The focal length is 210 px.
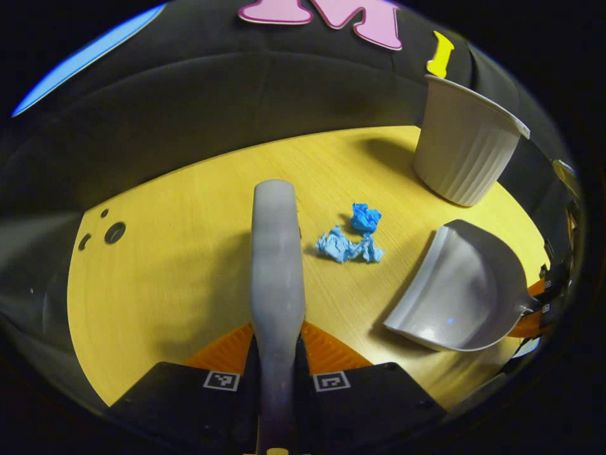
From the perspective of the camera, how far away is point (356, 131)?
1.629ft

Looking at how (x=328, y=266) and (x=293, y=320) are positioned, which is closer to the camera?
(x=293, y=320)

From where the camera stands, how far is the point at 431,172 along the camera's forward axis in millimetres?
328

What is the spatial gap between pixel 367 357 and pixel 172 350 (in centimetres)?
22.1

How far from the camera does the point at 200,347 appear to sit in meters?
0.165

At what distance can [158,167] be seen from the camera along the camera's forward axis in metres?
0.316

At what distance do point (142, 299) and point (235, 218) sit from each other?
190 mm

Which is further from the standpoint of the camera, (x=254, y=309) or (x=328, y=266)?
(x=328, y=266)

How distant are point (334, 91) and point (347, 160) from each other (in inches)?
7.08

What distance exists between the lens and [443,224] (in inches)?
11.67

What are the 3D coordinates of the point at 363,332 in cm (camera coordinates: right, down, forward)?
(7.1, 13.0, 18.9)

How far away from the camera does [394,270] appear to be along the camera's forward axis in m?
0.241

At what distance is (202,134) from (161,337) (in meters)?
0.381

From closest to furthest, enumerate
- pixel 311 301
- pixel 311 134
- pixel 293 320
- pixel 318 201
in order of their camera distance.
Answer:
pixel 293 320, pixel 311 301, pixel 318 201, pixel 311 134

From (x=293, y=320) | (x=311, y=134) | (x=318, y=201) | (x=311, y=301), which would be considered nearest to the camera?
(x=293, y=320)

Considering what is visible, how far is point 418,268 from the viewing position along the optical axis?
24.2 cm

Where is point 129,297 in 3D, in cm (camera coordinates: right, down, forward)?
(-23.6, 11.1, 18.6)

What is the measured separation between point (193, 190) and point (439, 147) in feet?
1.511

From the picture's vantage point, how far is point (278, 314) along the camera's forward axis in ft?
0.339

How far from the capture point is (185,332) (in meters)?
0.174

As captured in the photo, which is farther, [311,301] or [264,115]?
[264,115]

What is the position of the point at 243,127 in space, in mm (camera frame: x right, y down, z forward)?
(-111, -224, 342)

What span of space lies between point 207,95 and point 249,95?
7.3 cm
